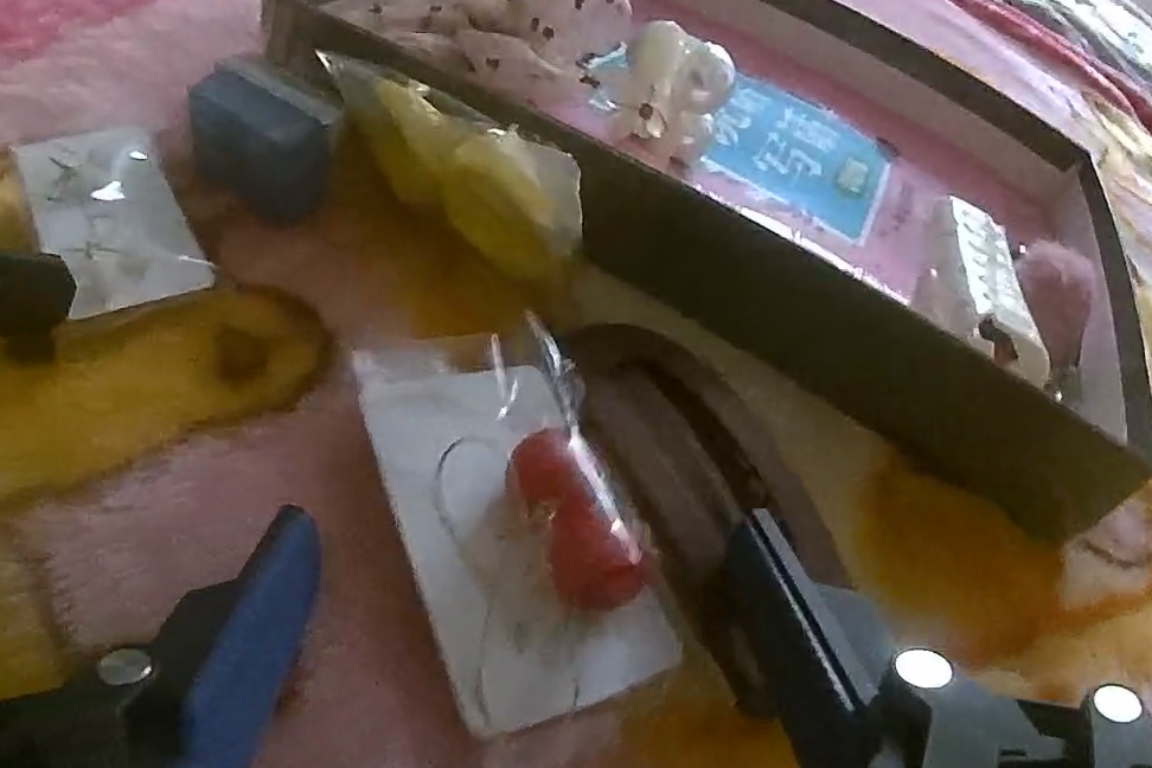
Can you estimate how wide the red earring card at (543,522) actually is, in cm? approximately 3.6 centimetres
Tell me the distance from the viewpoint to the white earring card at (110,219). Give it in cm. approximately 15.6 centimetres
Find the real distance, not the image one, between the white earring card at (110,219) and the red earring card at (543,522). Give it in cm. approximately 12.5 centimetres
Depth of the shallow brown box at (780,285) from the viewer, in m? approximately 0.166 metres
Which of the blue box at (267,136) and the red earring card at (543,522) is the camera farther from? the blue box
